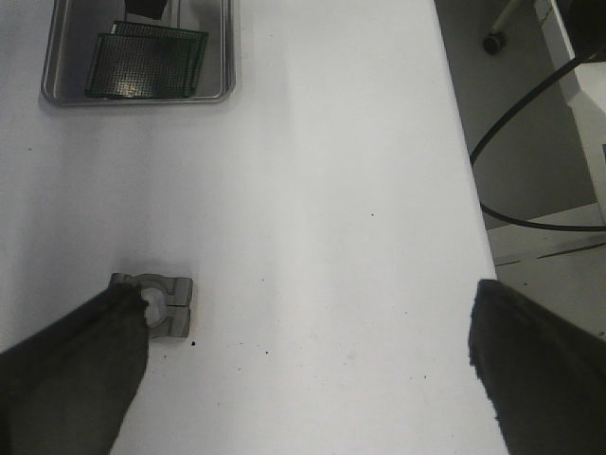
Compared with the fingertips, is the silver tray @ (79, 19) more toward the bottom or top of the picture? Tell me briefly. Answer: The silver tray @ (79, 19) is closer to the top edge than the fingertips.
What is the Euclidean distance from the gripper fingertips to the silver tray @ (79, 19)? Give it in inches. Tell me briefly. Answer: About 15.7 in straight-line.
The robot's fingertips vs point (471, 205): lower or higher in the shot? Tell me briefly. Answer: The robot's fingertips are lower in the shot.
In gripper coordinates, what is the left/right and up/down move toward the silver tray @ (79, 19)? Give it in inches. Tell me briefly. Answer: Move 7.4 in left and 3.2 in up.
